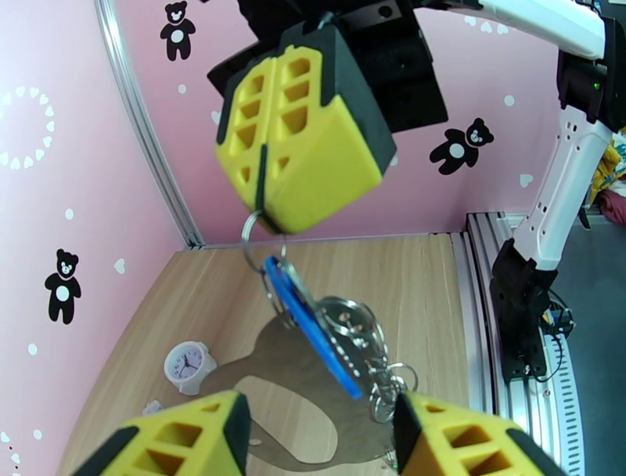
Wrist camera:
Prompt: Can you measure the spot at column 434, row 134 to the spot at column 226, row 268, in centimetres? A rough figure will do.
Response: Estimated: 53cm.

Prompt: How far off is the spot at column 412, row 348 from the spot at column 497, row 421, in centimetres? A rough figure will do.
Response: roughly 42cm

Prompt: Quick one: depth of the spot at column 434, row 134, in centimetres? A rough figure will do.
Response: Close to 59cm.

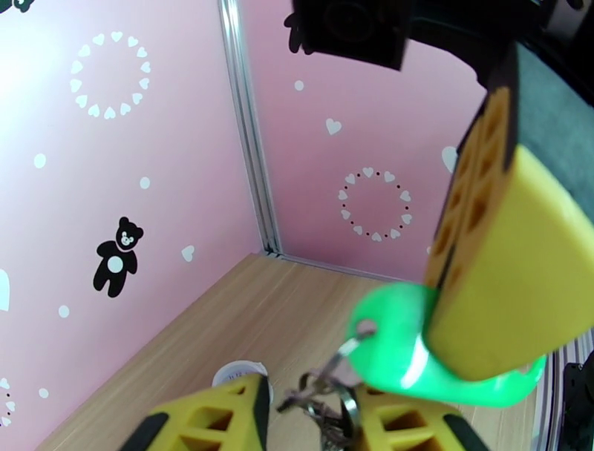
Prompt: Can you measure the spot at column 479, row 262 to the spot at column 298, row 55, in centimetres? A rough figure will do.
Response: Estimated: 66cm.

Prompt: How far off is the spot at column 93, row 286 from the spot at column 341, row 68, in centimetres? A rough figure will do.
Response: roughly 63cm

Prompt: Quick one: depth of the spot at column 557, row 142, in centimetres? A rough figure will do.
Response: Close to 4cm.

